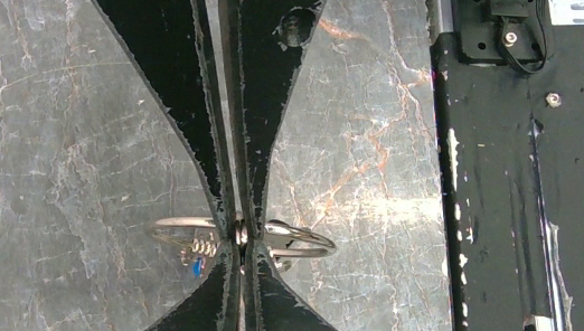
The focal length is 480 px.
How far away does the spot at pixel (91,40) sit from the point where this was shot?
About 362 mm from the camera.
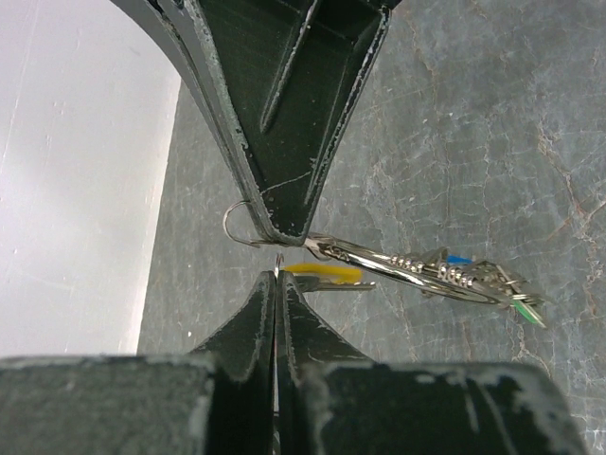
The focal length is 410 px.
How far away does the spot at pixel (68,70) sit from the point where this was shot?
About 622 mm from the camera.
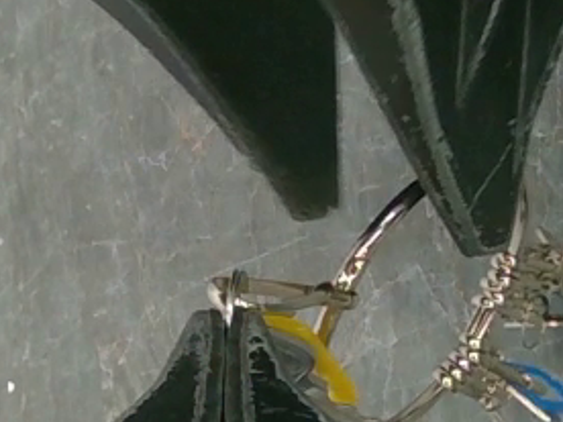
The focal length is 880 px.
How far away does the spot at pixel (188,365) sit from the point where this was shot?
About 115 mm from the camera.
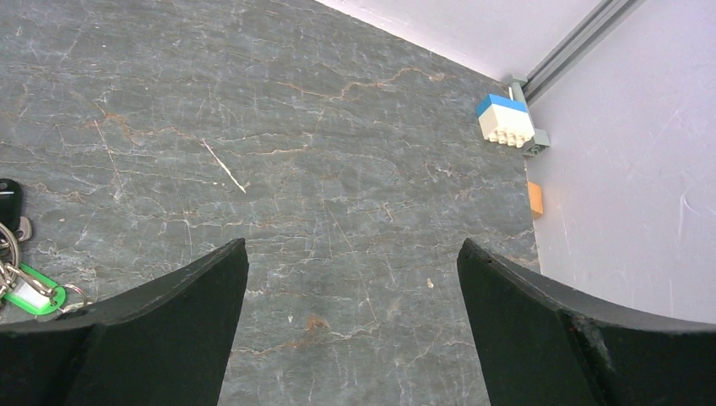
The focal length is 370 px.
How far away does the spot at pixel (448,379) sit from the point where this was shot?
About 325 mm from the camera.
